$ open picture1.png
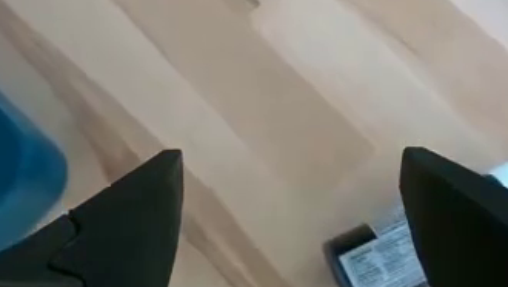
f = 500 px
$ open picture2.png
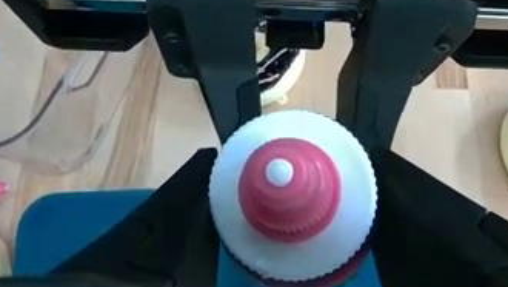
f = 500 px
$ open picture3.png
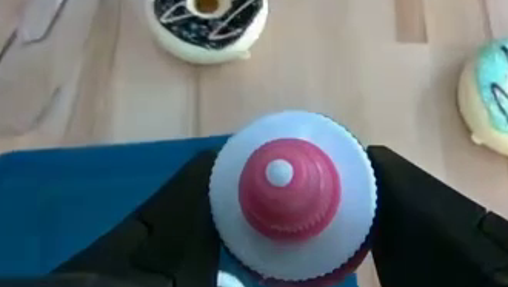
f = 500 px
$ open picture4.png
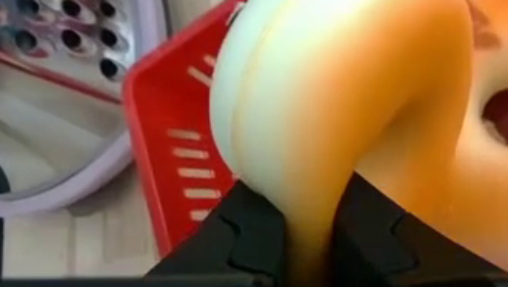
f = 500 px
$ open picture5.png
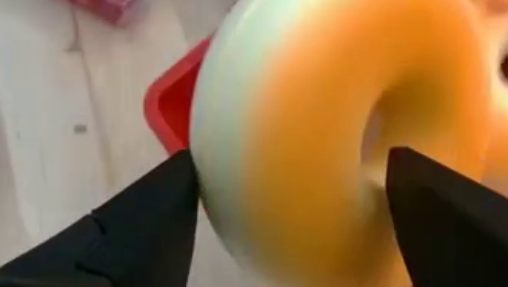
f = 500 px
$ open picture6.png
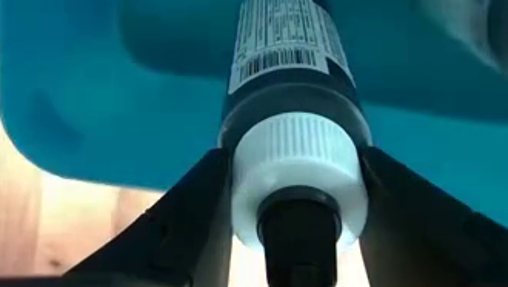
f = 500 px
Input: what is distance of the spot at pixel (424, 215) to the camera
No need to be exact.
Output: Approximately 3 in.
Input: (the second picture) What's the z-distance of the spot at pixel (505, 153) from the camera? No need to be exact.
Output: Approximately 13 in.
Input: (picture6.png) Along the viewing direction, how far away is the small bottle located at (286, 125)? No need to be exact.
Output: Approximately 4 in.
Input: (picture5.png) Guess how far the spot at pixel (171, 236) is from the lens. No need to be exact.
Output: Approximately 3 in.
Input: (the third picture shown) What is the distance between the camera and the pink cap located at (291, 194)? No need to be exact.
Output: Approximately 3 in.
